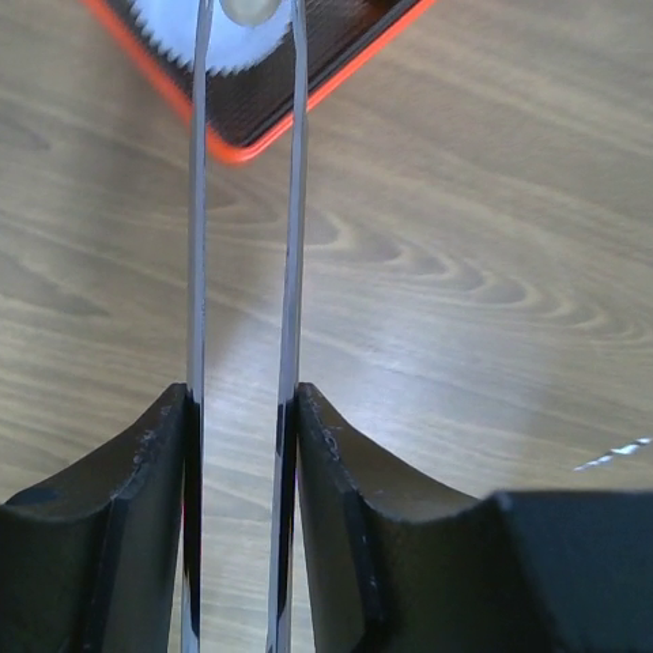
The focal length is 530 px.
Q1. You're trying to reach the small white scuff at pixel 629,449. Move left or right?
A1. Right.

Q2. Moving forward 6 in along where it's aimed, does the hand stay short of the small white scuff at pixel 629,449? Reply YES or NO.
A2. NO.

